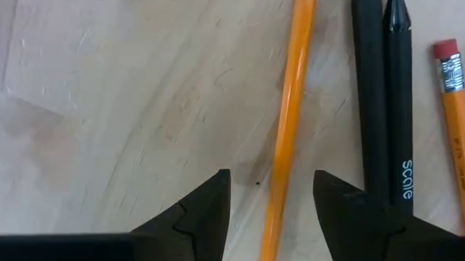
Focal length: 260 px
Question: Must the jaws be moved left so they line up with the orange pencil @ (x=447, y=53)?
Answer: no

